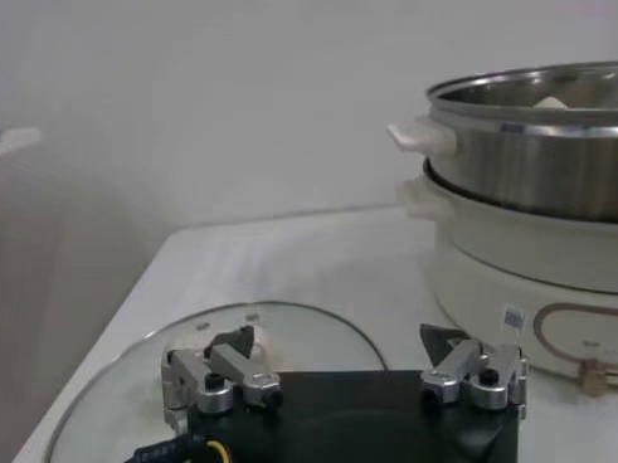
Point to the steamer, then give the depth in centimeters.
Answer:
(567,176), 26.8 centimeters

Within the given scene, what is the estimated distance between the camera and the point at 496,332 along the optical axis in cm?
34.5

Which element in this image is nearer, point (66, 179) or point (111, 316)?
point (66, 179)

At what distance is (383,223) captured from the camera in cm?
66.3

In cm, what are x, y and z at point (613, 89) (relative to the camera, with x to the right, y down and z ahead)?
(32.9, -15.3, 44.3)

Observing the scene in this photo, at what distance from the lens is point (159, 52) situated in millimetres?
623

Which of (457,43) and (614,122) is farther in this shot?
(457,43)

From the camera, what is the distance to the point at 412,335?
0.410 metres

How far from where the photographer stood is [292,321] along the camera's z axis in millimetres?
440

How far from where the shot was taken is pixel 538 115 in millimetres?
269

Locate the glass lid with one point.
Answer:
(112, 391)

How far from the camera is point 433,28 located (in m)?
0.611

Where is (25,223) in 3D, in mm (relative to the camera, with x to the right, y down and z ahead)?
(-495, -14, 726)

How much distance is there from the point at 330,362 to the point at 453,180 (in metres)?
0.196

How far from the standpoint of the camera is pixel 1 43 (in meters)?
0.616

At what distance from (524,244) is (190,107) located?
1.753 ft

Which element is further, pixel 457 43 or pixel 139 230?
pixel 139 230

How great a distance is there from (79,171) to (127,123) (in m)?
0.121

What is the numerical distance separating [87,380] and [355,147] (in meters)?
0.495
